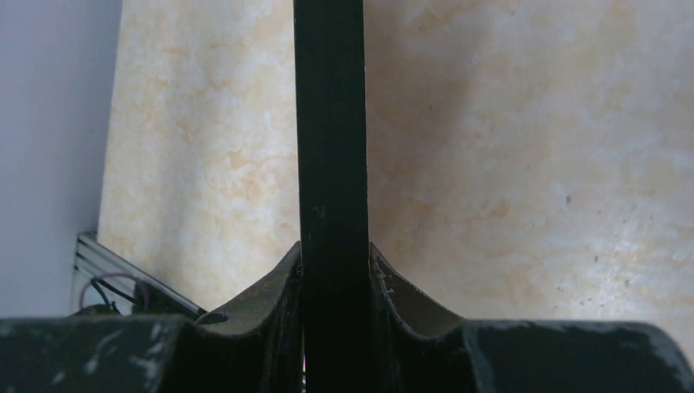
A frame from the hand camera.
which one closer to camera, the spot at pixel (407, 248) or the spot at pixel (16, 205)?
the spot at pixel (407, 248)
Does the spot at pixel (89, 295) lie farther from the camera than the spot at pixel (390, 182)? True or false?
true
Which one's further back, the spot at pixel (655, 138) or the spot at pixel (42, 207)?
the spot at pixel (42, 207)
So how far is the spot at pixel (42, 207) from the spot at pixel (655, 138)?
88.6 cm
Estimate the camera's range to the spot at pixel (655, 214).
28.7 cm
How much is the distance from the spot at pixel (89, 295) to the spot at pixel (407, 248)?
67.4 cm
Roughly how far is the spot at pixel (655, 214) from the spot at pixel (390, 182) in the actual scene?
23.3 cm
